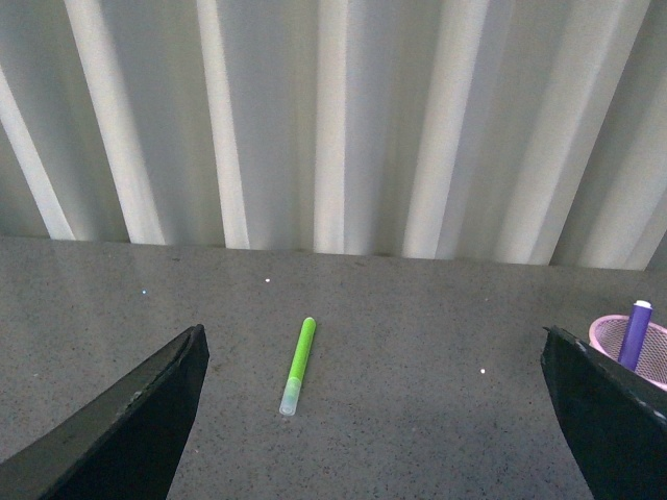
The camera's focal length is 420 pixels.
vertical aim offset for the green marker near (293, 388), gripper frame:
Down: 0.264 m.
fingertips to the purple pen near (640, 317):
0.417 m.
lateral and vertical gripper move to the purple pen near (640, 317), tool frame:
Right: 0.290 m, down: 0.182 m.
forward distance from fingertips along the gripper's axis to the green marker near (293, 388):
0.227 m.
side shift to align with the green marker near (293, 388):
Left: 0.050 m.
